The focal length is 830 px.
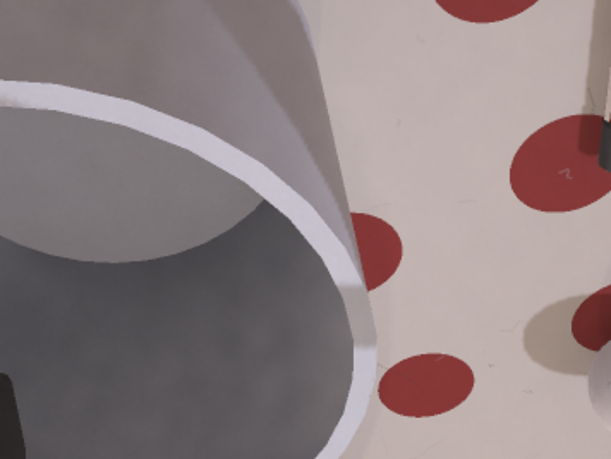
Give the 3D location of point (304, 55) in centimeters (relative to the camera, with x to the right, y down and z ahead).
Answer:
(0.0, -2.8, 13.3)

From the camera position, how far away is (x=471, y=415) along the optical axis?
238 millimetres

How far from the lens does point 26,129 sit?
0.16 meters

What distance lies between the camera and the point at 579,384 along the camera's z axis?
234 millimetres

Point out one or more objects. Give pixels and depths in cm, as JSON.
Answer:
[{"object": "mug", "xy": [52, 224], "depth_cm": 17.9}]

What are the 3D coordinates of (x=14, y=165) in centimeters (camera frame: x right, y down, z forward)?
(-6.1, -1.3, 16.9)

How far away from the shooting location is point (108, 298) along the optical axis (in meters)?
0.18

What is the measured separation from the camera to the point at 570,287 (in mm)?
211

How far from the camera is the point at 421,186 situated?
0.19m

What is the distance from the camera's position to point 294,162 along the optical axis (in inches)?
3.79

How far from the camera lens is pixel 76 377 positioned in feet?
0.53
